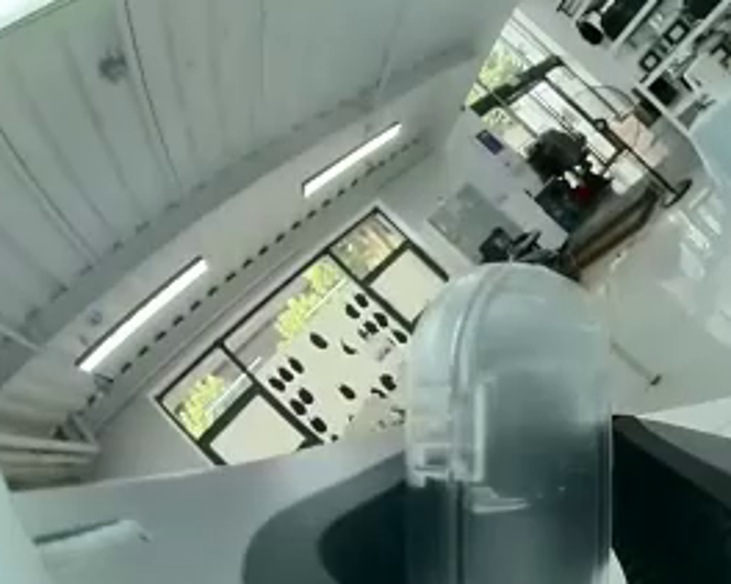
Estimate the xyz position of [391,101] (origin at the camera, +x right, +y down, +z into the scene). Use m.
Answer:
(0.159, -1.808, 3.866)

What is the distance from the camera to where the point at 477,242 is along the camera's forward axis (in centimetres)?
538.6

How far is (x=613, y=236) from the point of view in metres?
3.925

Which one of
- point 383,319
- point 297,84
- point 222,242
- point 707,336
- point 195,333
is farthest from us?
point 383,319

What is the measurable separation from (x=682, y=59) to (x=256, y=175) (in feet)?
11.697

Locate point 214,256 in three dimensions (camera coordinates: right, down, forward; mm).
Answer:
(-1519, -328, 4492)

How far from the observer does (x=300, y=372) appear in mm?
5389

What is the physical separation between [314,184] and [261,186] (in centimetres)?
48.6

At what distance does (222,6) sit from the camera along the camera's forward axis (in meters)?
2.066

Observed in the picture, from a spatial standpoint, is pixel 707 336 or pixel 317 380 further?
pixel 317 380

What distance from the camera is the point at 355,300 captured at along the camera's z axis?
5702 mm

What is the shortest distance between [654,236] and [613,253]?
33.91 inches

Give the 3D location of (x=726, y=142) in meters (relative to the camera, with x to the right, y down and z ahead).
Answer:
(1.686, -0.707, 1.399)

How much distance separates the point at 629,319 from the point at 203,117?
10.191 feet

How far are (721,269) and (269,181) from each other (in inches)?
134.01

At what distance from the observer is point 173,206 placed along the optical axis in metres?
3.296

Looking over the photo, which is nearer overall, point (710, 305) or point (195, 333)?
point (710, 305)

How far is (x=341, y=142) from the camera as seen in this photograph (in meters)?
4.316

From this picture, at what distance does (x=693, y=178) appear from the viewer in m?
2.924

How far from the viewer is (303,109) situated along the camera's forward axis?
3444mm

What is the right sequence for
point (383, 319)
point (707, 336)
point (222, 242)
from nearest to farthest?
point (707, 336)
point (222, 242)
point (383, 319)

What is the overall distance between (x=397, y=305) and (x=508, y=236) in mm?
1743
